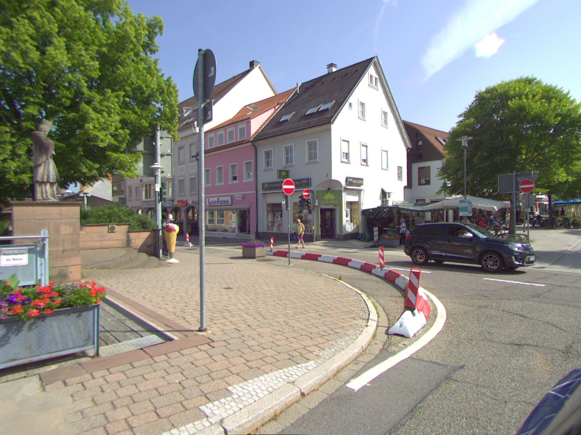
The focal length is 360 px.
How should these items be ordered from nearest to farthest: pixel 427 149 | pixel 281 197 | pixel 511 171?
pixel 511 171, pixel 281 197, pixel 427 149

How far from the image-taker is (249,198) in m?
29.7

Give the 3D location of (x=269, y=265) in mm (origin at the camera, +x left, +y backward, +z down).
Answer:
(771, -12774, 1654)

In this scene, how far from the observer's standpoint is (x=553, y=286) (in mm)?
9201

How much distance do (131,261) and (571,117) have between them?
22.9 m

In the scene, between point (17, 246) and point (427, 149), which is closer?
point (17, 246)

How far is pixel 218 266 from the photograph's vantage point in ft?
40.0

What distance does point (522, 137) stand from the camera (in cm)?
2238

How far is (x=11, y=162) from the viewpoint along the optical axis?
11636 mm

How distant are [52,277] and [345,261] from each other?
31.6 ft

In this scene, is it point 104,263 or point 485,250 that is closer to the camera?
point 104,263

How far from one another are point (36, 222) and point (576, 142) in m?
24.2

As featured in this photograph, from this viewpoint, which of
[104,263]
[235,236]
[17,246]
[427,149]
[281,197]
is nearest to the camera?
[17,246]

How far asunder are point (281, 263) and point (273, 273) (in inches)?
160

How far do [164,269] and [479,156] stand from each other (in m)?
18.4

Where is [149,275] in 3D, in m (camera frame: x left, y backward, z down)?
(3.42, -8.59, 1.36)

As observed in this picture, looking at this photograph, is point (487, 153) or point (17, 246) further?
point (487, 153)

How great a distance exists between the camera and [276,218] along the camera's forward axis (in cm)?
2827

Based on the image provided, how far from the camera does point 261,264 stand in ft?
43.0

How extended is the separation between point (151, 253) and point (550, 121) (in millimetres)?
21868

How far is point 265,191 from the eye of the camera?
2784 cm

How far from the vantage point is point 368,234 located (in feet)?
79.4

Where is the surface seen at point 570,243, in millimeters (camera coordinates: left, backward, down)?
(-15472, -20912, 1404)
